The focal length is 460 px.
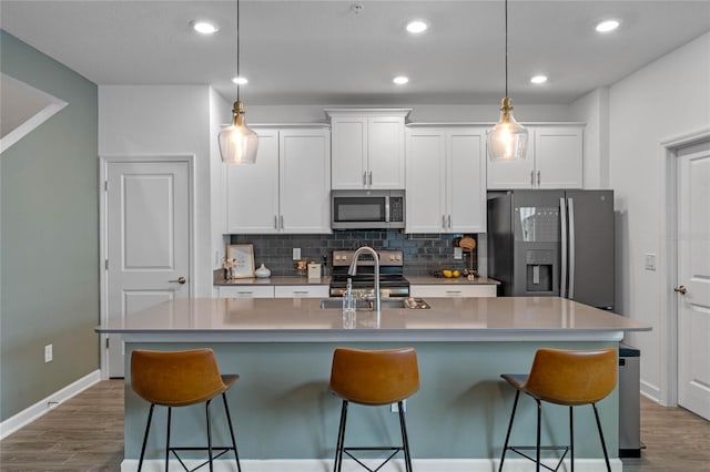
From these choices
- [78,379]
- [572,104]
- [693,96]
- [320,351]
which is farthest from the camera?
[572,104]

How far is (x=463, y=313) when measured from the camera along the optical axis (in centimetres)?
263

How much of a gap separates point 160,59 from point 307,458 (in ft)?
10.1

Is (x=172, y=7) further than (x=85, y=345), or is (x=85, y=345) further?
(x=85, y=345)

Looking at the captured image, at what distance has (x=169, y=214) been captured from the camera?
4230mm

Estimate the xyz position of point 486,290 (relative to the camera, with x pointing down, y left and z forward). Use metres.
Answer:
(0.51, -1.22, 4.29)

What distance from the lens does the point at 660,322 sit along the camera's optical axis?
361cm

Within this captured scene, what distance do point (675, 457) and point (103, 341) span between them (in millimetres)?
4451

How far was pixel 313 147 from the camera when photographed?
453cm

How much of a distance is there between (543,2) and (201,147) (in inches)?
116

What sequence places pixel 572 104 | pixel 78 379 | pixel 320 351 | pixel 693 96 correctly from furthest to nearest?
pixel 572 104 > pixel 78 379 > pixel 693 96 > pixel 320 351

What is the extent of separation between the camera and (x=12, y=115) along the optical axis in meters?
3.68

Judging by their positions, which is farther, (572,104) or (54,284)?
(572,104)

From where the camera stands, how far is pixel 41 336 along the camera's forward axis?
134 inches

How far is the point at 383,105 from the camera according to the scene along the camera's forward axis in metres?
4.78

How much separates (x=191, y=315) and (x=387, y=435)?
50.5 inches

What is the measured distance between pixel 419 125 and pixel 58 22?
9.80ft

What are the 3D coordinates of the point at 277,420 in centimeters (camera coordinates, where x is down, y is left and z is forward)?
(101, 42, 252)

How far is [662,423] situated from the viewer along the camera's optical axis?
3.23m

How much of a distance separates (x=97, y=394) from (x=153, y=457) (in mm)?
1643

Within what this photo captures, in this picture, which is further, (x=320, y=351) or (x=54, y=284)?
(x=54, y=284)

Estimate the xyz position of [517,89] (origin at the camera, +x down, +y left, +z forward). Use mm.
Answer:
(-1390, -1537, 4359)

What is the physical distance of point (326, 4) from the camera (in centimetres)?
275
